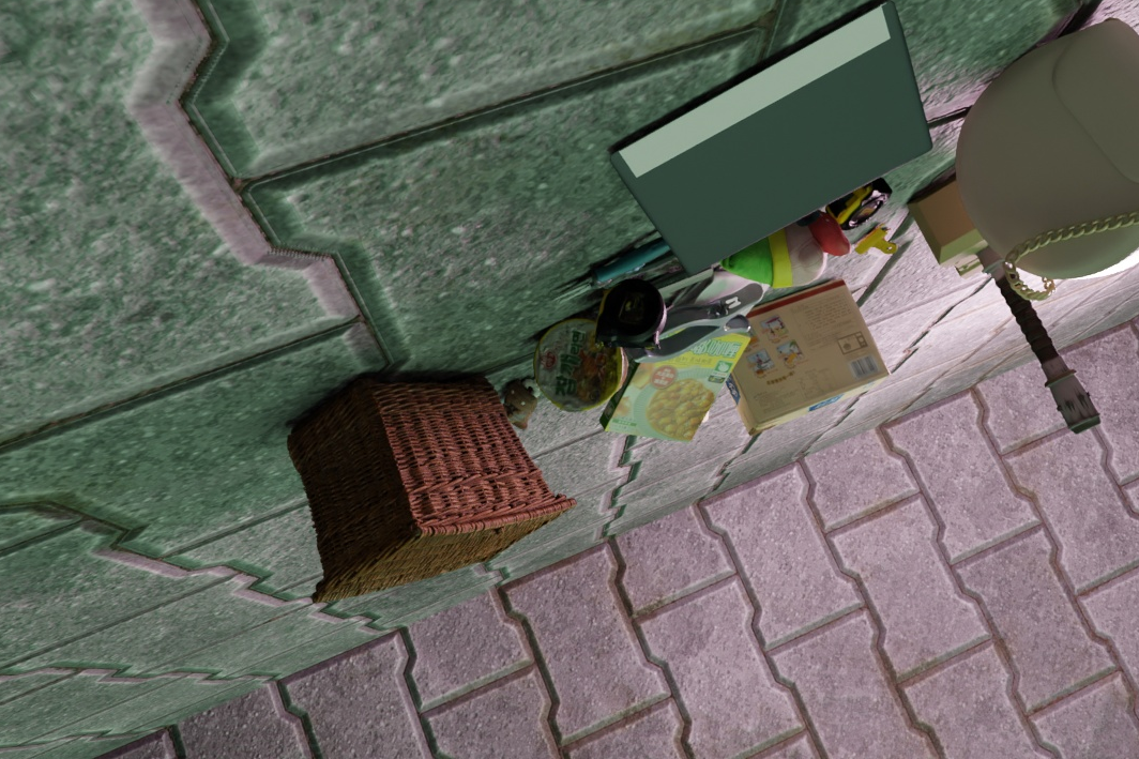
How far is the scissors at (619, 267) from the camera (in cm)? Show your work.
Edge pixels: (554, 297), (669, 246)
Physical size across the line of sight ≈ 12.2 cm
Apparent size = √((669 − 554)² + (297 − 246)²) = 126 px
Focal length ≈ 980 px
Depth = focal length × physical size / apparent size = 980 × 12.2 / 126 = 94.9 cm
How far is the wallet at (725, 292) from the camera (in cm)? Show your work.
Edge pixels: (669, 311), (769, 287)
Physical size across the line of sight ≈ 11.9 cm
Apparent size = √((769 − 669)² + (311 − 287)²) = 103 px
Depth = focal length × physical size / apparent size = 980 × 11.9 / 103 = 113.2 cm
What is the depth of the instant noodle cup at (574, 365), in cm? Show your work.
Edge pixels: (579, 317), (579, 411)
Physical size across the line of sight ≈ 10.4 cm
Apparent size = 411 − 317 = 94 px
Depth = focal length × physical size / apparent size = 980 × 10.4 / 94 = 108.4 cm
